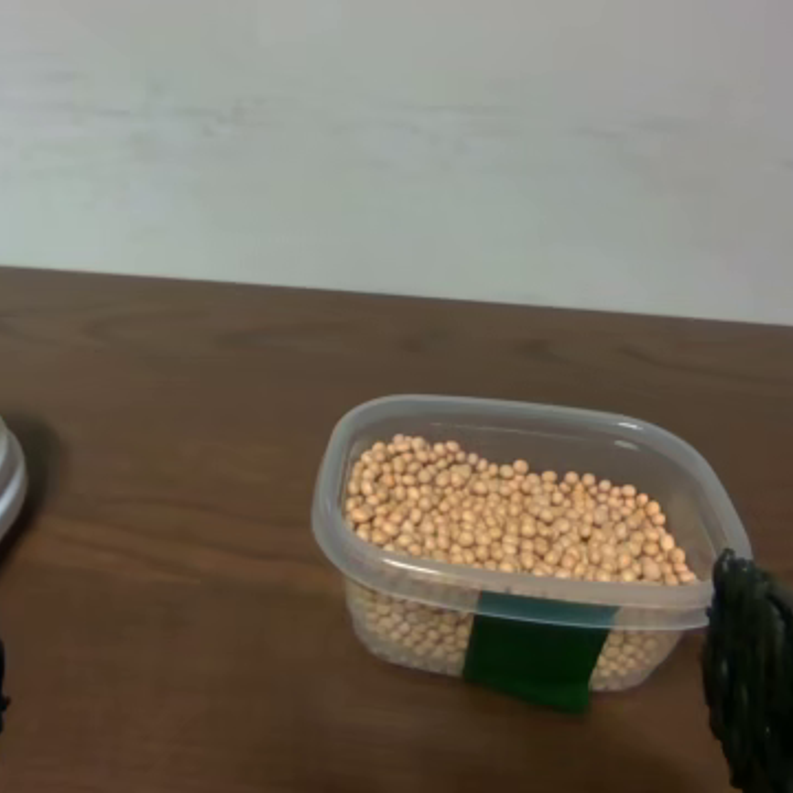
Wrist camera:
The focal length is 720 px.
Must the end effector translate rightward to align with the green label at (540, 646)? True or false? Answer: True.
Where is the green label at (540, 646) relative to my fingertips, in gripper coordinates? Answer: Right: 2.9 inches, down: 4.7 inches and forward: 4.9 inches.
